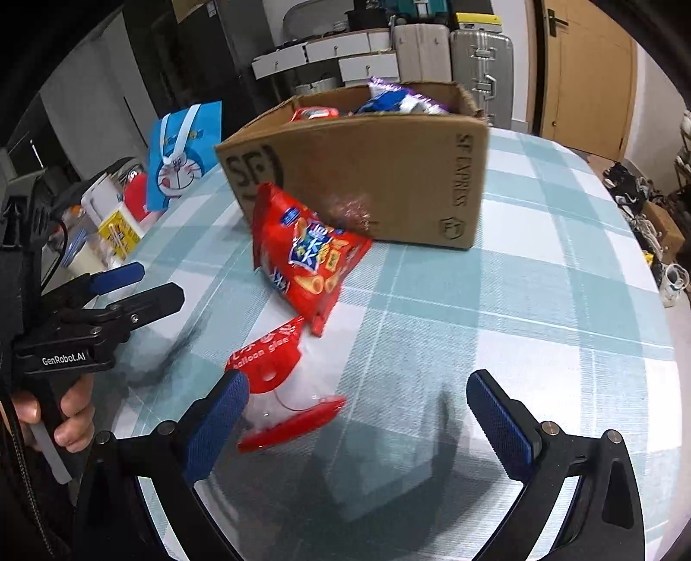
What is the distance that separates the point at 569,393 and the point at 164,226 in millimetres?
514

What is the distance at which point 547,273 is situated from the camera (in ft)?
0.541

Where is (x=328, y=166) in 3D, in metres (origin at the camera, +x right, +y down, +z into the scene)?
(-0.020, -0.089, 0.162)

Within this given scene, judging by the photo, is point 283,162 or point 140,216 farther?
point 140,216

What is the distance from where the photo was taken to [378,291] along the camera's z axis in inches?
7.14

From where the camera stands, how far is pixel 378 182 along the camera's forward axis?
163 millimetres

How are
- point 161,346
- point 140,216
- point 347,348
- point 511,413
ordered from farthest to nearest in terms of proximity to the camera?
1. point 140,216
2. point 161,346
3. point 347,348
4. point 511,413

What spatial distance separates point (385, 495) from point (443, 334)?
0.324ft

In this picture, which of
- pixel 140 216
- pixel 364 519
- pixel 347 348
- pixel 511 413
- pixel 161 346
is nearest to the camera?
pixel 511 413

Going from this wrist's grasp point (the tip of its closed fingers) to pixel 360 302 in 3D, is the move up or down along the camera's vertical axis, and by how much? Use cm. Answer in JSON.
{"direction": "up", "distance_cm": 3.4}

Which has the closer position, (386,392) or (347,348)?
(386,392)

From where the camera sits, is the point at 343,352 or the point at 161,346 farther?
the point at 161,346

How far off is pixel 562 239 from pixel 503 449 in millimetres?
203

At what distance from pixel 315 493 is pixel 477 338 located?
0.128 m

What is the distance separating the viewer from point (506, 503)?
89 millimetres

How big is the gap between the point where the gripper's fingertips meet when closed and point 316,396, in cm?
3.5

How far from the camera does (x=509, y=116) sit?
1078mm

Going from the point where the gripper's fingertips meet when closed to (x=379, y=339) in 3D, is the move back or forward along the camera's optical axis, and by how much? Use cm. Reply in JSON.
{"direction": "forward", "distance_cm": 3.1}

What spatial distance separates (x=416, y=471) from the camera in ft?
0.364

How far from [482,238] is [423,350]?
4.30 inches

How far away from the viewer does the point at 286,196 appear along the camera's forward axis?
0.156m

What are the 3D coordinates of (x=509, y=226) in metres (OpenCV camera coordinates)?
(0.132, -0.063, 0.198)

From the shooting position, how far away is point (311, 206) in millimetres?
195

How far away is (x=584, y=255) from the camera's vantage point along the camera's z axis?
0.168 m

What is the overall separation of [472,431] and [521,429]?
61mm

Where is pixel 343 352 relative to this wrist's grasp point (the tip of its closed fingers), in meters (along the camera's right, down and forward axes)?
(-0.010, -0.004, 0.029)

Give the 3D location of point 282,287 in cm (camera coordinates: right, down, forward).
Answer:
(-4.7, -0.7, 16.1)
